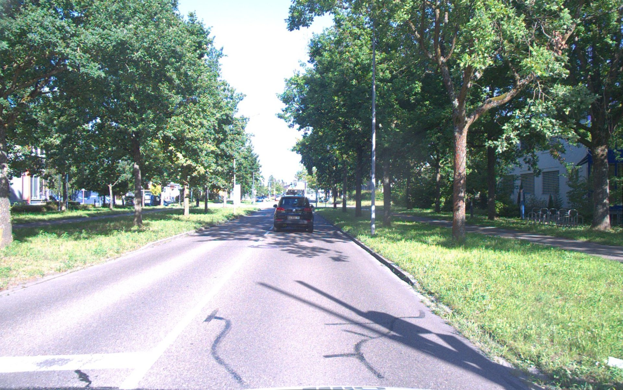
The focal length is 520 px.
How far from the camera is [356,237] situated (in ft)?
67.9

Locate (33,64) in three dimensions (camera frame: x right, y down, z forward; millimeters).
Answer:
(-6655, -2845, 12300)

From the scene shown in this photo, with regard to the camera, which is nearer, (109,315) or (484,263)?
(109,315)

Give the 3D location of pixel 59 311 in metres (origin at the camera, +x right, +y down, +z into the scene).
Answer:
(-3.60, 1.59, 7.34)

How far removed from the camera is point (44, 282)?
1039 cm

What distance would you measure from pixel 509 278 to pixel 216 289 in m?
5.04

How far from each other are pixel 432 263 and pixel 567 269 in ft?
8.91

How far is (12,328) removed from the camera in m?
6.45

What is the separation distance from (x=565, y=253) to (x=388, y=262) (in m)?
4.67

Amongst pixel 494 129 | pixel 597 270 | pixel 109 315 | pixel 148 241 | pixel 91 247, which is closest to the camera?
pixel 109 315

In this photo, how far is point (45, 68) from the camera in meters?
15.2

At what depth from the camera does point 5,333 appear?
20.2ft

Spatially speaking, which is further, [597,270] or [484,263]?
[484,263]

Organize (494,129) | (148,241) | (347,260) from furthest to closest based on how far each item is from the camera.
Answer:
(494,129), (148,241), (347,260)

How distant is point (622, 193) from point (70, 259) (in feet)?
73.6

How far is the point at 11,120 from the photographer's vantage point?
47.4 feet

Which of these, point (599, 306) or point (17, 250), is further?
point (17, 250)

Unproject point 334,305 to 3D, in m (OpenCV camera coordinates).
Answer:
(0.27, 1.59, 7.65)

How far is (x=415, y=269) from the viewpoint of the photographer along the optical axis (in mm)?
10726

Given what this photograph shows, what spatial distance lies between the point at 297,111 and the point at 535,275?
63.8 ft

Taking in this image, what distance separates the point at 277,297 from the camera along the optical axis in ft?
27.4

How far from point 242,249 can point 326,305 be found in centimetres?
908

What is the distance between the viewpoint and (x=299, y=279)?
10267 mm
